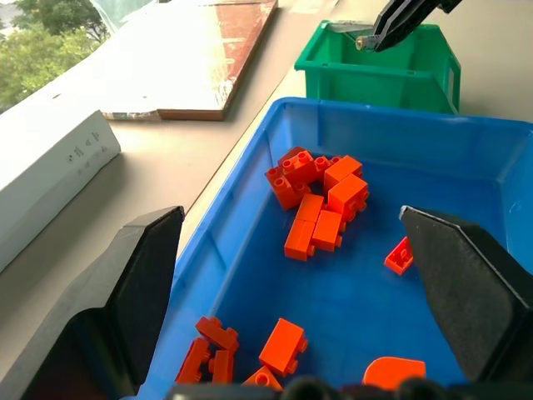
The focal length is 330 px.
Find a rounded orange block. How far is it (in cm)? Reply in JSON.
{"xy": [386, 374], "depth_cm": 17.2}
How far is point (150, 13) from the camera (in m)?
0.618
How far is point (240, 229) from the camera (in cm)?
25.9
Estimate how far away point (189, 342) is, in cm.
21.0
